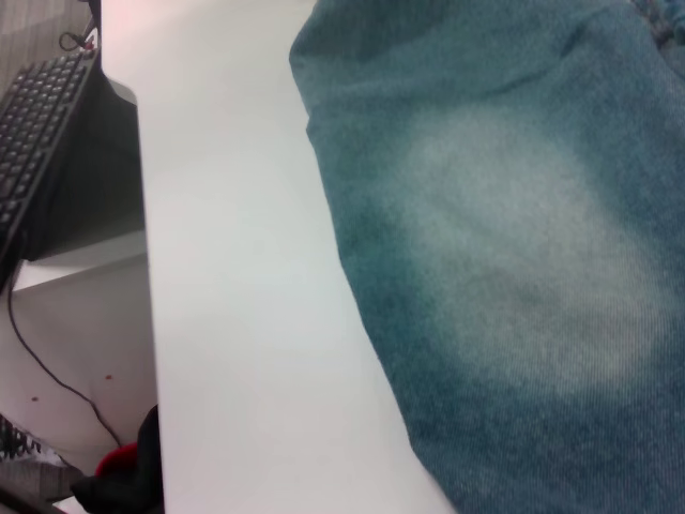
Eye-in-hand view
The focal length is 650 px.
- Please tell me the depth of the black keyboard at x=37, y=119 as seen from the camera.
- 22.3 inches
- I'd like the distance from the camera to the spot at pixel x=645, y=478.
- 8.1 inches
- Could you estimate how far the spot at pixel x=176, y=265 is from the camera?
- 12.9 inches
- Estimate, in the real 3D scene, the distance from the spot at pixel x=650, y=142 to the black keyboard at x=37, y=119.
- 19.5 inches
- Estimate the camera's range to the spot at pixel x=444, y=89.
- 14.4 inches
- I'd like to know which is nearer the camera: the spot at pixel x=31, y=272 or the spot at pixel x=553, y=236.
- the spot at pixel x=553, y=236
